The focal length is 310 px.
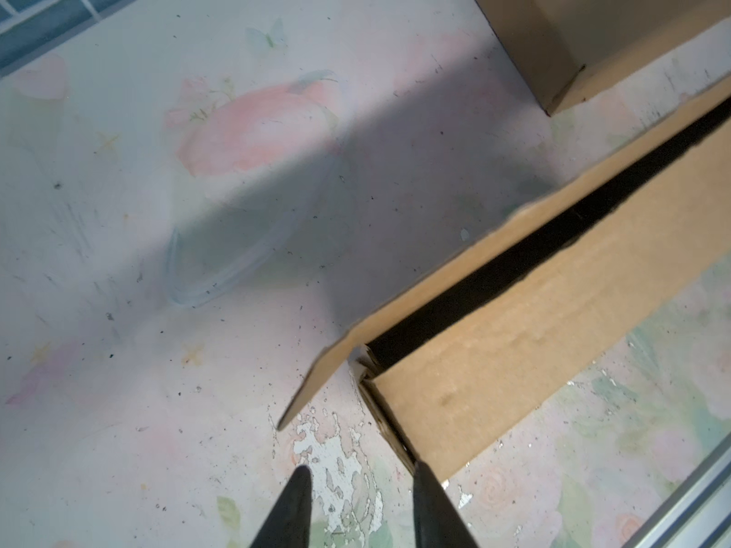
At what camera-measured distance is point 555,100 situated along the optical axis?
34.3 centimetres

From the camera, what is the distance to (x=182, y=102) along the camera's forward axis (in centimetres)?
33.2

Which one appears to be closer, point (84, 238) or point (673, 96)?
point (84, 238)

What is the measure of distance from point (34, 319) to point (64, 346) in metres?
0.04

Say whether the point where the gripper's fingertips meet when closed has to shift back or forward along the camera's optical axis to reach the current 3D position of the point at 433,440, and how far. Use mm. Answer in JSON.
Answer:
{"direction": "forward", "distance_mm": 42}

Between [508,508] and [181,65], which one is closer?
[508,508]

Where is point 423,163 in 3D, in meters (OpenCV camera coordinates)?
(0.061, -0.107, 0.336)

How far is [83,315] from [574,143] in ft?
1.73

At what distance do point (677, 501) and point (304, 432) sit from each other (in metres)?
0.36

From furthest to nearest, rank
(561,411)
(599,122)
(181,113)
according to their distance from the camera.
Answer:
(599,122) → (181,113) → (561,411)

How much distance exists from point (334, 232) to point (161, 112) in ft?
0.71

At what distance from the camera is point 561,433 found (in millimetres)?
289

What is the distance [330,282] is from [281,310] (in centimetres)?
5.3

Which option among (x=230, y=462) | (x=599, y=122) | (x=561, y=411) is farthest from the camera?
(x=599, y=122)

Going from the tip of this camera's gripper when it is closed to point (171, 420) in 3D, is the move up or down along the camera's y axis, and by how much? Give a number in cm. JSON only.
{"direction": "down", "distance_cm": 6.7}

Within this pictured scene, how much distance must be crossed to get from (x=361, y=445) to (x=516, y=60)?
41.6 cm

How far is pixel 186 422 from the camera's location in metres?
0.27

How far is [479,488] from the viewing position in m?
0.27

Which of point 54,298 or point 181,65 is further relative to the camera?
point 181,65

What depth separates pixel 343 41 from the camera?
14.17 inches

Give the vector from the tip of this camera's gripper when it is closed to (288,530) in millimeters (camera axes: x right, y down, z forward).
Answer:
(-14, -5, -26)

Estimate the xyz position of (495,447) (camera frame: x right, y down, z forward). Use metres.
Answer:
(0.124, 0.154, 0.282)

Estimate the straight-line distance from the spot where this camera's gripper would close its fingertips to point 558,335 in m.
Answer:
0.11

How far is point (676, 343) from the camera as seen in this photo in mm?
316

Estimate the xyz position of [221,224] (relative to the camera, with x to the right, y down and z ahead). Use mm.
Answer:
(-144, -45, 308)

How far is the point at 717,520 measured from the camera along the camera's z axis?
284mm

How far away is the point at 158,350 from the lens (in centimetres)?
28.0
